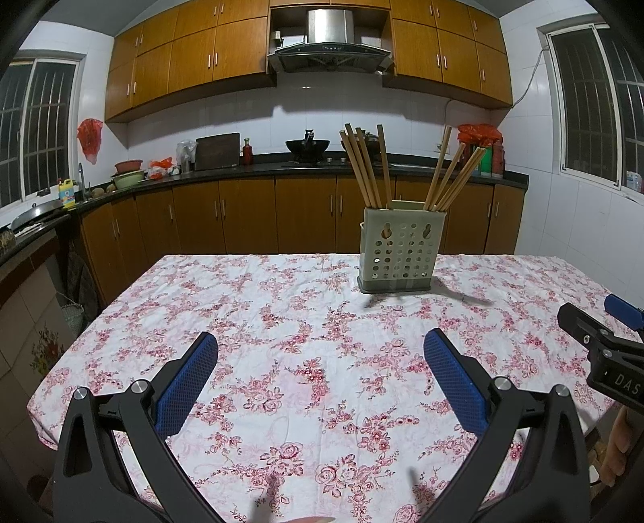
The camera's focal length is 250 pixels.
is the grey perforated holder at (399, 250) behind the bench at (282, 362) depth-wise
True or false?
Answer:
True
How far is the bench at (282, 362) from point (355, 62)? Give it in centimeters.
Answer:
Looks like 199.7 cm.
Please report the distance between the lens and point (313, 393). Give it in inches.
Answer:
About 9.0 in.
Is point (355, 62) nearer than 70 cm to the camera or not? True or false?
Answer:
False
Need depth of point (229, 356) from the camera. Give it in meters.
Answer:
Estimated at 0.271 m.
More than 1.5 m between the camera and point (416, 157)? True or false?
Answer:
True
